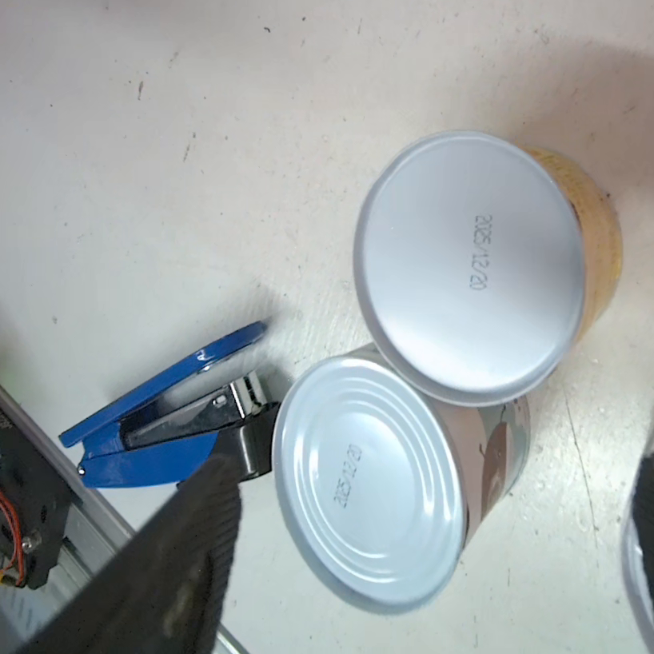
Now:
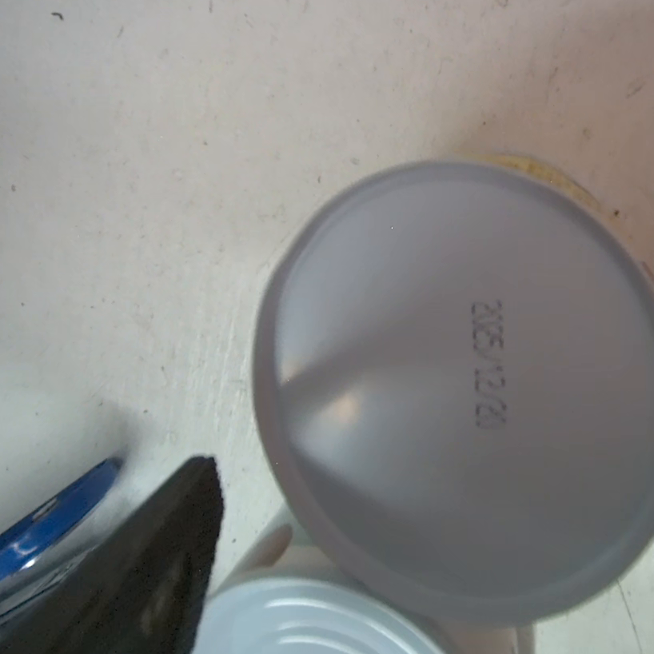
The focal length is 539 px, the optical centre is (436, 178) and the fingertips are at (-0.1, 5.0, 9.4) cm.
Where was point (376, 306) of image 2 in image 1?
[423, 209]
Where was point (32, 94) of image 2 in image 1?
[245, 78]
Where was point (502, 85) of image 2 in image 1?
[539, 98]
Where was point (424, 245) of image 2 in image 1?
[453, 176]
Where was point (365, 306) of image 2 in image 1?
[417, 209]
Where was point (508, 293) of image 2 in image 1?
[497, 212]
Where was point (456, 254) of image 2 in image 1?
[470, 184]
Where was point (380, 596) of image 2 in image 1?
[403, 377]
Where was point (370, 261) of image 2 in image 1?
[423, 183]
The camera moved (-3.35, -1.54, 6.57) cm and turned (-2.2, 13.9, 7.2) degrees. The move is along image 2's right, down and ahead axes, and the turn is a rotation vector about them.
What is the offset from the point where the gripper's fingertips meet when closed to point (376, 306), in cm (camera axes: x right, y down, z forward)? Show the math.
In image 1: (423, 209)
Lens distortion: small
With the camera's turn undone = (423, 209) rotated by (2.2, -13.9, -7.2) degrees = (292, 199)
Disparity in y = 199 - 306 = -107 px
Pixels from centre = 199 - 178 = 21 px
Depth = (focal length * move down - pixels from centre * move ahead) / disparity = (539 * (-1.54) - 21 * 6.57) / (-107) = (-830.06 - 137.97) / (-107) = -968.03 / (-107) = 9.0 cm
Right of the camera = (x - centre x) * depth / focal length = (376 - 436) * 9.0 / 539 = -1.0 cm
Down from the camera = (y - centre y) * depth / focal length = (306 - 178) * 9.0 / 539 = 2.1 cm
Offset = (right, down, depth) - fingertips = (-1.0, 2.1, 9.0) - (-0.1, 5.0, 9.4) = (-0.9, -2.9, -0.4) cm
Is that point where the fingertips would close? no
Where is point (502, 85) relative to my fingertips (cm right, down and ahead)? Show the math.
In image 1: (539, 98)
Lens distortion: small
With the camera's turn undone = (539, 98) rotated by (2.2, -13.9, -7.2) degrees = (396, 74)
Disparity in x = 396 - 502 = -106 px
Pixels from centre = 396 - 436 = -40 px
Depth = (focal length * move right - pixels from centre * move ahead) / disparity = (539 * (-3.35) - (-40) * 6.57) / (-106) = (-1805.65 - (-262.8)) / (-106) = -1542.85 / (-106) = 14.6 cm
Right of the camera ~ 1.8 cm
Down from the camera ~ -2.3 cm
Offset = (right, down, depth) - fingertips = (1.8, -2.3, 14.6) - (-0.1, 5.0, 9.4) = (1.9, -7.3, 5.2) cm
Is that point where the fingertips would close? no
